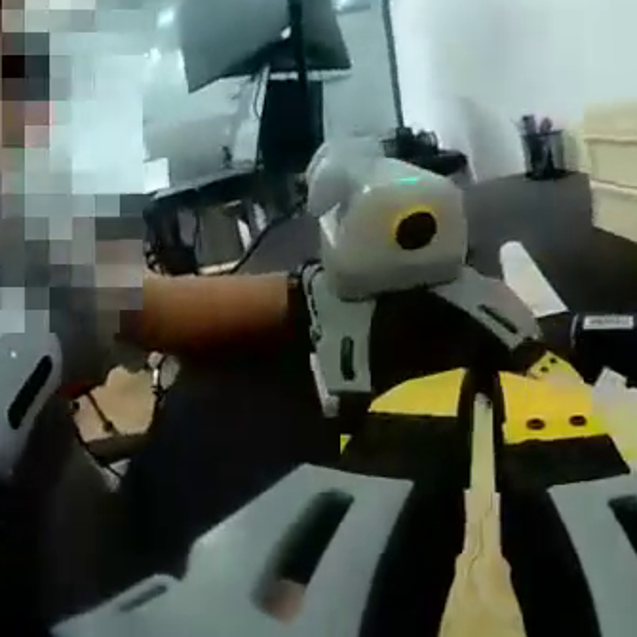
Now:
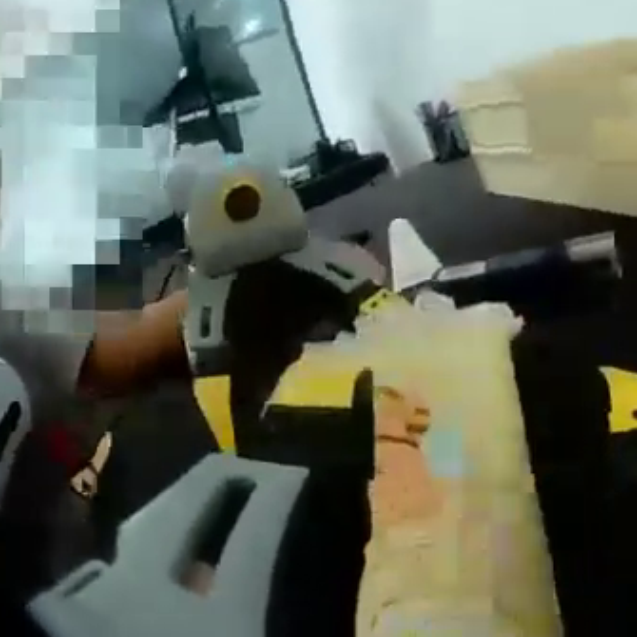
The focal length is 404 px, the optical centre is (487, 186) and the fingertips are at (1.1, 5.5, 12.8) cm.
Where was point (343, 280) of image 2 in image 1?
[504, 331]
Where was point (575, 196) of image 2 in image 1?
out of view
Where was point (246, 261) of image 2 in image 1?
[391, 287]
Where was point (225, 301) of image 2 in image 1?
[368, 331]
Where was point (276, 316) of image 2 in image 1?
[410, 349]
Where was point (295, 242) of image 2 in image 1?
[447, 273]
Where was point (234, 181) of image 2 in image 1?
[411, 206]
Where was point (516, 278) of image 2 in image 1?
out of view
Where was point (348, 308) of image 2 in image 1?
[507, 362]
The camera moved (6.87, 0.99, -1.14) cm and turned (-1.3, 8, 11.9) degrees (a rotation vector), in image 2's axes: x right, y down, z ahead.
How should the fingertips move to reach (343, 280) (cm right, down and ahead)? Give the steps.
In image 1: (504, 331)
Lens distortion: too large to triangulate
Depth ≈ 21.4 cm
Right of the camera ≈ -8.2 cm
Down from the camera ≈ 5.3 cm
Offset = (right, down, depth) − fingertips = (-8.2, 5.3, 21.4) − (1.1, 5.5, 12.8) = (-9.3, -0.2, 8.6) cm
Between the fingers? no
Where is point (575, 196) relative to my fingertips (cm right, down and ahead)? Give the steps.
In image 1: out of view, so can't triangulate
Depth ≈ 37.1 cm
Right of the camera = (x − centre x) × depth ÷ focal length = (575 − 487) × 37.1 ÷ 404 = 8.1 cm
Down from the camera = (y − centre y) × depth ÷ focal length = (196 − 186) × 37.1 ÷ 404 = 0.9 cm
Offset = (right, down, depth) − fingertips = (8.1, 0.9, 37.1) − (1.1, 5.5, 12.8) = (7.0, -4.6, 24.3) cm
Between the fingers? no
